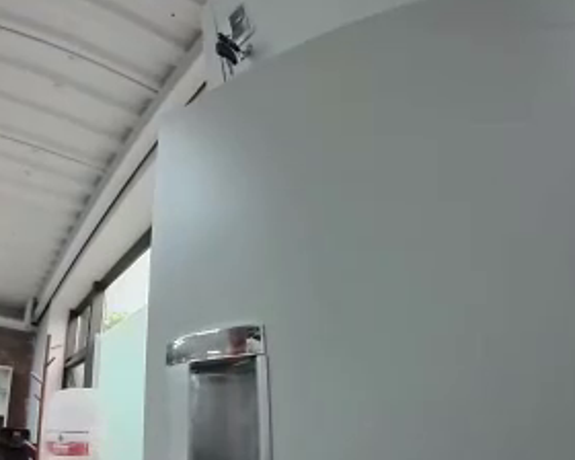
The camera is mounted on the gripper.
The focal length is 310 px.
Query: Can you tell how far the spot at <17, 81> is from the camera?
Result: 1.33 metres or so.
Query: Who is nearer to the camera, the spot at <87, 224> or the door handle at <224, 409>?
Result: The door handle at <224, 409>.
Query: closer to camera: the spot at <85, 282> or the spot at <171, 107>?
Result: Pretty sure it's the spot at <171, 107>.
Query: Range to the spot at <122, 309>?
Result: Around 2.27 metres.
Query: Judging by depth only, is the spot at <130, 101> nearer to the viewer than the spot at <85, 261>?
Result: Yes.
Query: how far is the door handle at <224, 409> from the spot at <171, 107> in real life
Result: Estimated: 1.77 metres.
